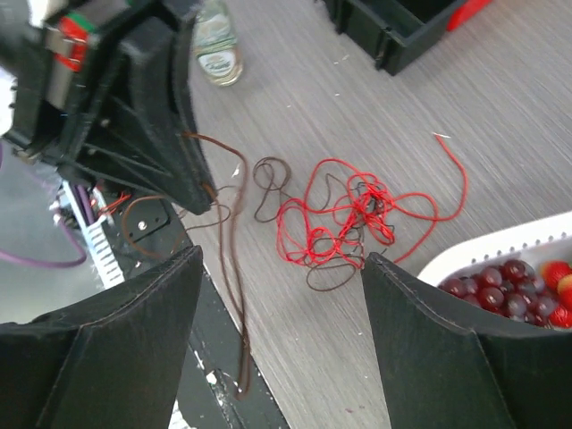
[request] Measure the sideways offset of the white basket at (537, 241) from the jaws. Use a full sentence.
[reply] The TCP must translate sideways to align with the white basket at (537, 241), by 21.9cm right.
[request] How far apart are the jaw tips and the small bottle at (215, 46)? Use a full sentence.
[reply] Distance from the claw tips to the small bottle at (215, 46) is estimated at 39.1cm.
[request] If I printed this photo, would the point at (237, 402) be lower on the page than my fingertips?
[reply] Yes.
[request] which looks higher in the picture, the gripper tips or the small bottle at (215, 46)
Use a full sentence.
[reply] The small bottle at (215, 46) is higher in the picture.
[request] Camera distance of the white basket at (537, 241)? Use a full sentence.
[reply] Measured from the camera, the white basket at (537, 241) is 30.0cm away.
